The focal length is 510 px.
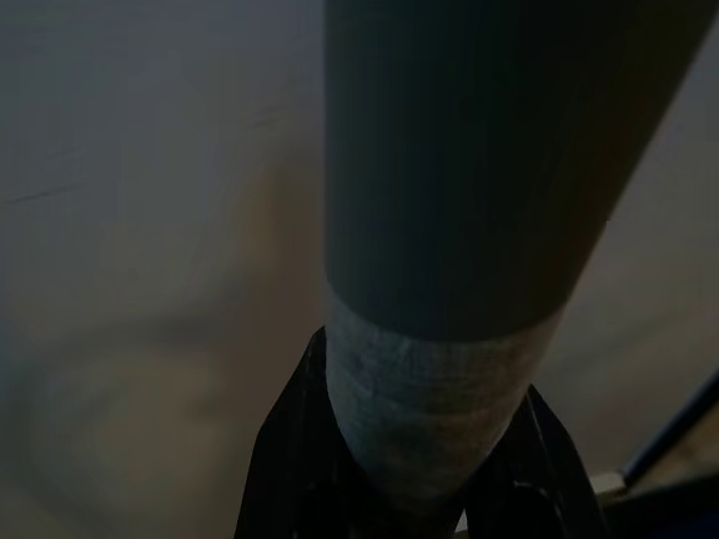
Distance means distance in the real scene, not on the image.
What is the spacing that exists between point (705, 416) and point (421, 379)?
0.503 metres

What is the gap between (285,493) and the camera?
6.2 cm

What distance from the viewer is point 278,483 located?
0.063 metres

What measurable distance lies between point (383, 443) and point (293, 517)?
0.014 m

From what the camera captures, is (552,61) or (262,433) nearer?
(552,61)

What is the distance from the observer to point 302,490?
6.1cm

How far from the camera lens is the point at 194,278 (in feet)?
0.645

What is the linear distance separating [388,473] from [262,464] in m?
0.017

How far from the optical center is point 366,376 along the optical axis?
0.186 feet

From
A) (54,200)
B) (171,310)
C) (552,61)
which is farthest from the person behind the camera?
(171,310)

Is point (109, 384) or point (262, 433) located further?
point (109, 384)

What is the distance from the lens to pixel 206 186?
0.171 metres

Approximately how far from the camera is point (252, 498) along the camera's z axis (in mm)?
64

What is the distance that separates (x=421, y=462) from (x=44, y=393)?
21.3 cm

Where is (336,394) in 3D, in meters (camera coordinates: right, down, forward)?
(-0.003, 0.016, 0.064)

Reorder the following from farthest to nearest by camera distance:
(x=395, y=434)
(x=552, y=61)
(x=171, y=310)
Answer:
(x=171, y=310)
(x=395, y=434)
(x=552, y=61)

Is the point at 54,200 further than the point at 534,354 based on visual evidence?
Yes

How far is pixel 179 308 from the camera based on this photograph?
205mm

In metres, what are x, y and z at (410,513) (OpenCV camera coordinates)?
(0.007, 0.034, 0.069)

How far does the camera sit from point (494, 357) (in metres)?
0.053

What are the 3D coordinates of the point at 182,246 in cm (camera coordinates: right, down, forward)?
(-6.4, -0.8, 18.5)

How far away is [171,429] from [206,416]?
0.020 meters
